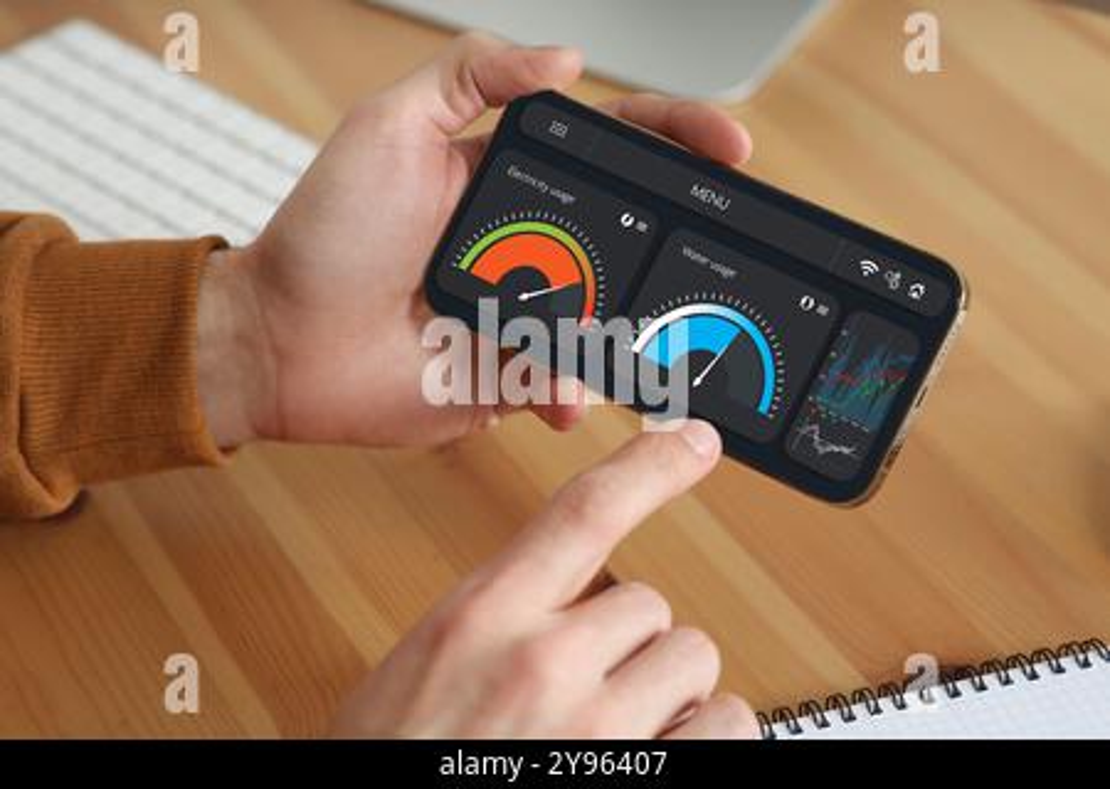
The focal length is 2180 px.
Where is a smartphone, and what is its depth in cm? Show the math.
Pixel: (706, 289)
Edge pixels: (474, 181), (923, 393)
Apparent span = √((923 - 474)² + (393 - 181)²) = 497 px
True span ≈ 14.0 cm
Depth = focal length · true span / apparent span = 2180 · 14.0 / 497 = 61.4 cm
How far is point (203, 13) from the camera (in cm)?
80.2
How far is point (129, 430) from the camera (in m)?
0.638
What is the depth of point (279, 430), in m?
0.659
